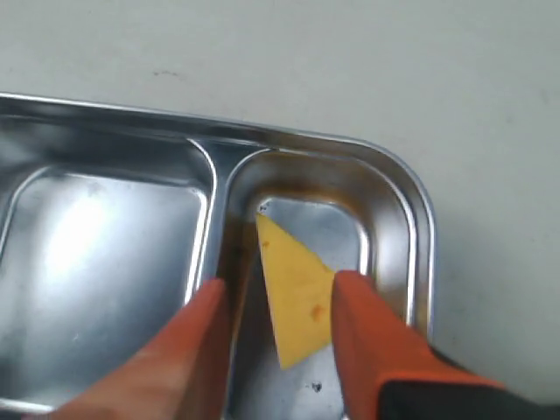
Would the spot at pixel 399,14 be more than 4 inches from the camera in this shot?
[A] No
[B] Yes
B
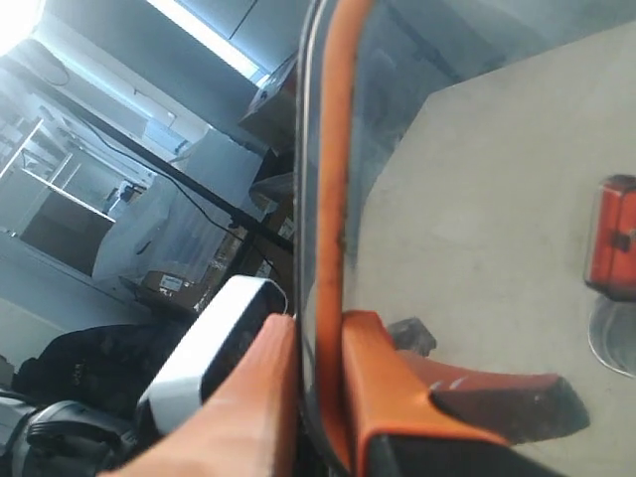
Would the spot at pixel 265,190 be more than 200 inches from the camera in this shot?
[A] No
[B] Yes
A
